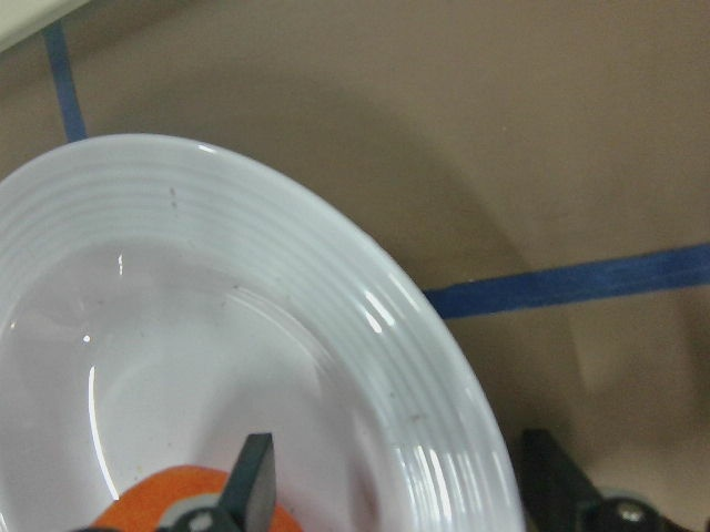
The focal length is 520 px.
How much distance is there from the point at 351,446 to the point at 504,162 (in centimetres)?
9.6

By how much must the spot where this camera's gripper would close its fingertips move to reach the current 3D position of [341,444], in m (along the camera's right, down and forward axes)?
(-0.017, -0.002, 0.002)

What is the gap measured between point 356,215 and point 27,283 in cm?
11.4

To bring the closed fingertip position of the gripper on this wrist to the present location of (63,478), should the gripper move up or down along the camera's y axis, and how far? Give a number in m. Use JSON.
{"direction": "down", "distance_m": 0.024}

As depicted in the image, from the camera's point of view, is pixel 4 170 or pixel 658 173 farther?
pixel 4 170

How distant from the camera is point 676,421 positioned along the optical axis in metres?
0.129

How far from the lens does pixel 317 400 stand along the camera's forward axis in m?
0.161

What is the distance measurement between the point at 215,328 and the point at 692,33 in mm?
151

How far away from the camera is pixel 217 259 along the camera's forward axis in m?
0.145

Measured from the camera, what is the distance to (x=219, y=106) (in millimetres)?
167

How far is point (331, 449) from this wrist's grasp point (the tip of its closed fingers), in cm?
2.0

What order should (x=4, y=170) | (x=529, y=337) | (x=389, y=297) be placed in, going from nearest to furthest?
1. (x=389, y=297)
2. (x=529, y=337)
3. (x=4, y=170)

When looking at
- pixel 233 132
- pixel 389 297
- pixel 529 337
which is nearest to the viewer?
pixel 389 297

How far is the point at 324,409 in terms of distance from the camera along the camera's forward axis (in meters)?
0.161

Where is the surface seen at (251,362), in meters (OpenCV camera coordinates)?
(-0.034, 0.031, 0.166)

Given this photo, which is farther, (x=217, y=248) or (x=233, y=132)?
(x=233, y=132)

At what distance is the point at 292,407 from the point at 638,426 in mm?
99

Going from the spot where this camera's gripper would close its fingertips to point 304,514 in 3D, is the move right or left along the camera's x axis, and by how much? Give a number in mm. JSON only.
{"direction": "left", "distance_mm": 29}

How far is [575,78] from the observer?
127 mm

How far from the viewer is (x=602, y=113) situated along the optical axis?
4.97 inches

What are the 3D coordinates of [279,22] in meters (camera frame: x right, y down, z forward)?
(-0.023, -0.073, 0.155)

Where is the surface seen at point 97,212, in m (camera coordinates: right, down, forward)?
(-0.077, -0.016, 0.153)

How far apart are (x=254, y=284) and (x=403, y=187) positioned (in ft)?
0.164

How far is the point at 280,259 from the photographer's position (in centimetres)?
13.2

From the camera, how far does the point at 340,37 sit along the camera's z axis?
148 millimetres

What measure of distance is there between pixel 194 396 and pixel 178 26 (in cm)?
12.4

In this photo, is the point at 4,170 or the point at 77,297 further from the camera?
the point at 4,170
